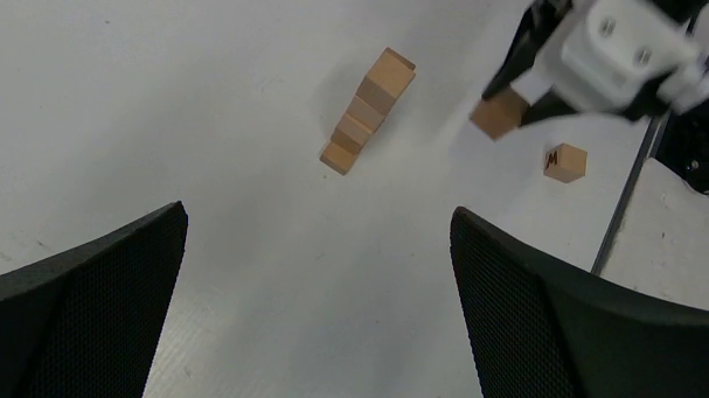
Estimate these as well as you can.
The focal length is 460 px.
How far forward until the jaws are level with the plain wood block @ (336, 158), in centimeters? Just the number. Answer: 20.4
